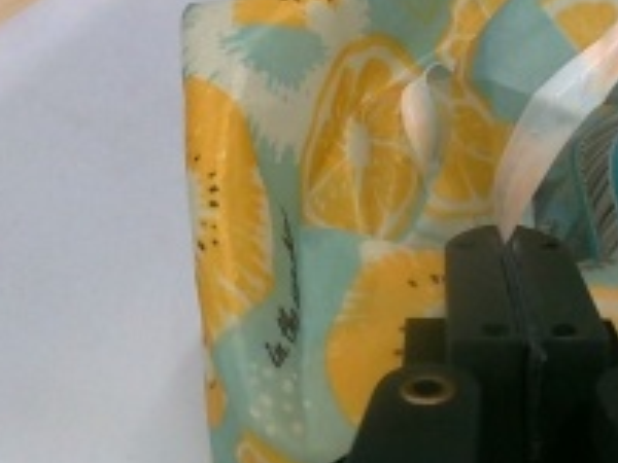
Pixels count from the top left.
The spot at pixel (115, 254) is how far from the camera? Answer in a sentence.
That's 307 mm.
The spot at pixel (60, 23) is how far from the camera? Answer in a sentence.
That's 356 mm.
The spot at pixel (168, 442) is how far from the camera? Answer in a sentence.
That's 274 mm.
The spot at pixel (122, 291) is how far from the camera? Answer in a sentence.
That's 300 mm.
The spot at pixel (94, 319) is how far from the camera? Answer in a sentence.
That's 292 mm.
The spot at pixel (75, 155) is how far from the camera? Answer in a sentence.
That's 325 mm.
